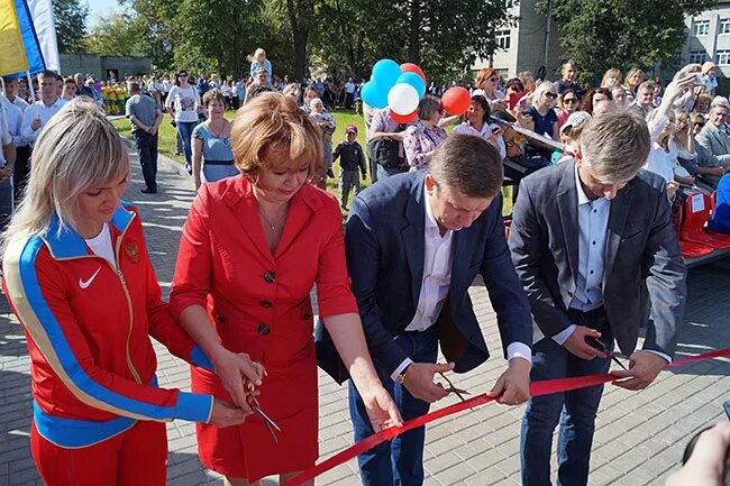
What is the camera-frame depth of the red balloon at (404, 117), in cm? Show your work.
Opposite edges: (389, 114), (416, 115)
True size across the line of sight: about 34.3 cm
Apparent size = sqrt((416 - 389)^2 + (115 - 114)^2) = 27 px
Focal length: about 580 px
Depth = focal length * true size / apparent size = 580 * 34.3 / 27 = 736.8 cm
